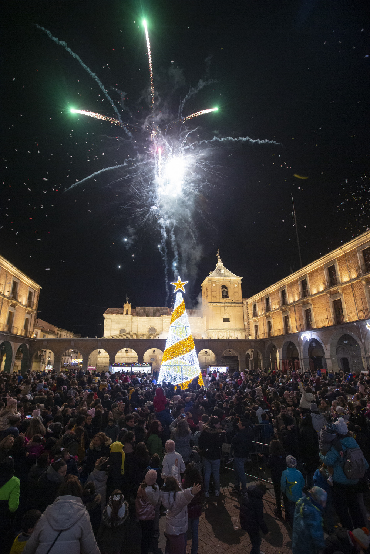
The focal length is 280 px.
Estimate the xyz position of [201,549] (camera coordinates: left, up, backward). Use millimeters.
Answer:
(-207, -3355, -3402)

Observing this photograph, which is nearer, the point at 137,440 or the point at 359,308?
the point at 137,440

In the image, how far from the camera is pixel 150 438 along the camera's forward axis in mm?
4590

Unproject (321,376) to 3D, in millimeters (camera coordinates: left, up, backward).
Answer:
(-7584, -5526, -15391)

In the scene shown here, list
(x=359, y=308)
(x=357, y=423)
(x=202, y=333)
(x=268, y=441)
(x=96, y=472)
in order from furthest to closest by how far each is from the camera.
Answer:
(x=202, y=333), (x=359, y=308), (x=268, y=441), (x=357, y=423), (x=96, y=472)

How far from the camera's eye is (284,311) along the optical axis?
85.6ft

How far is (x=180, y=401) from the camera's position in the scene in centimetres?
738

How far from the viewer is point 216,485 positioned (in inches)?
187

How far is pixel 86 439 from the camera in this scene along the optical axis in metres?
4.40

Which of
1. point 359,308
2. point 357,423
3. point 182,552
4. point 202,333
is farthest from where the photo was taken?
point 202,333

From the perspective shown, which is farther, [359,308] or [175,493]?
[359,308]

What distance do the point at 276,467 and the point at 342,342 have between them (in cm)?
1797

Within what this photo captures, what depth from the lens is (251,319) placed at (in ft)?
108

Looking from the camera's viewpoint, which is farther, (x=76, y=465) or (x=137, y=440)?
(x=137, y=440)

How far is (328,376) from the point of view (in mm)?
13227

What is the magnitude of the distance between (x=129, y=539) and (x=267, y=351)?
26416 millimetres

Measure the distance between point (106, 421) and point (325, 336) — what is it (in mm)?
18440

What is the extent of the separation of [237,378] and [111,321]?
2573 cm

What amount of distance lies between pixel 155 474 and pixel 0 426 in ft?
9.17

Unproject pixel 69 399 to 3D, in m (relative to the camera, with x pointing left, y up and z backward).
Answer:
(2.65, -2.83, -6.37)

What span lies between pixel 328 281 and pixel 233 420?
58.7 feet

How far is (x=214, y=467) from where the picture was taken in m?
4.75

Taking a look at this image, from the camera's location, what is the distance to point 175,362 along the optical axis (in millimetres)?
13828
